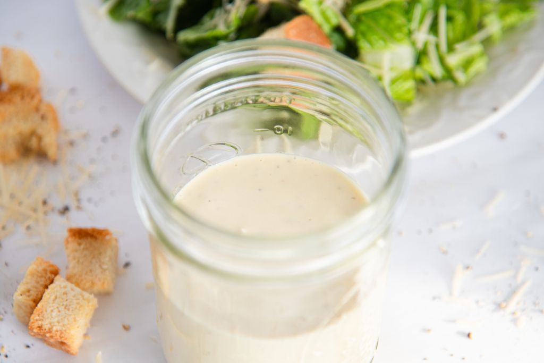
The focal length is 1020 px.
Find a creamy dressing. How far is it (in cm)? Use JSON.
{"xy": [271, 196], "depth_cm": 30.3}
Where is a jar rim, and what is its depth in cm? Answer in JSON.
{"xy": [267, 242], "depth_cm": 25.9}
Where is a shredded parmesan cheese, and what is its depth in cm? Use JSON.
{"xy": [457, 280], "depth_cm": 36.5}
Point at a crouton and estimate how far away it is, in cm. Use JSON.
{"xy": [62, 316], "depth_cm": 33.3}
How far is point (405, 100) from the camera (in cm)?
41.8
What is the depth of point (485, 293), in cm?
36.2
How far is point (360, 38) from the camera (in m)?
0.427
